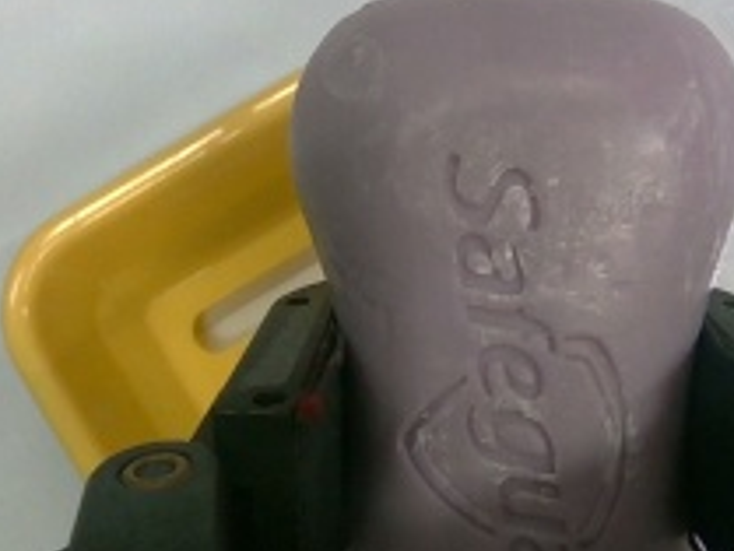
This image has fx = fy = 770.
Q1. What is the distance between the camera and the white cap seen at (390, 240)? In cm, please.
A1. not visible

Q2. How far does the camera sit from the yellow soap dish seen at (110, 303)? In cm, please.
A2. ~16.2 centimeters

Q3. please estimate depth for point (15, 496)
In cm, please.
A3. ~18.1 centimeters

Q4. how far between point (338, 422) and point (40, 82)
In cm, please.
A4. ~14.1 centimeters

